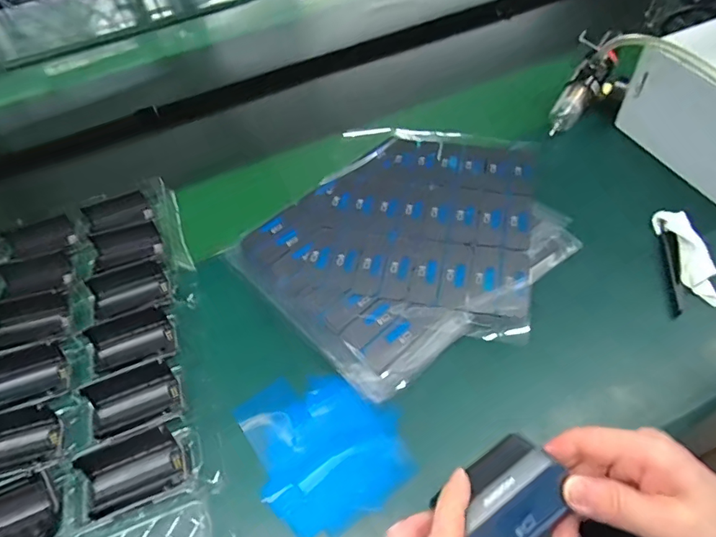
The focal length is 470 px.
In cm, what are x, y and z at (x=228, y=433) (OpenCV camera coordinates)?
(-10.4, 13.2, 38.3)

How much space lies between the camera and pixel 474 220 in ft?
1.549

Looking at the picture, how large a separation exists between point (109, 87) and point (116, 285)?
1.200 metres

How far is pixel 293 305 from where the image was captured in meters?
0.436

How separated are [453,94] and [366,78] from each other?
0.323m

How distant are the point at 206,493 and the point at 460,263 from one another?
28.2 cm

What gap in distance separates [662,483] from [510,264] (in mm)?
224

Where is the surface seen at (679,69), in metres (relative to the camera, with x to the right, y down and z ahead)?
(0.307, -0.190, 0.441)

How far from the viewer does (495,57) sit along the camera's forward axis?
127.2cm

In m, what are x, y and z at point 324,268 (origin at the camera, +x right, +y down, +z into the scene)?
(-0.032, 0.000, 0.455)

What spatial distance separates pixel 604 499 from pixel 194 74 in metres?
1.804

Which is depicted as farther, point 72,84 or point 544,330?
point 72,84

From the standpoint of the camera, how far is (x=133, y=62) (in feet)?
4.629

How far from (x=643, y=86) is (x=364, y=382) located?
1.459 feet

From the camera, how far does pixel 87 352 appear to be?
0.446m

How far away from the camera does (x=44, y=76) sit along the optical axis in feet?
4.279

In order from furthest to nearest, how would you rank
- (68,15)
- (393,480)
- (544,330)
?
(68,15)
(544,330)
(393,480)

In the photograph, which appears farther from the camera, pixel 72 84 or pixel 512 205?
pixel 72 84

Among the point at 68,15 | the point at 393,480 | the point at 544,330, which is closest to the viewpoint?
the point at 393,480

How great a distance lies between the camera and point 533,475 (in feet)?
0.829

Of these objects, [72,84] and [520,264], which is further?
[72,84]

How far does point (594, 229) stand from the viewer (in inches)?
18.25

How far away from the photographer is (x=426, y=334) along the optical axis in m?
0.400
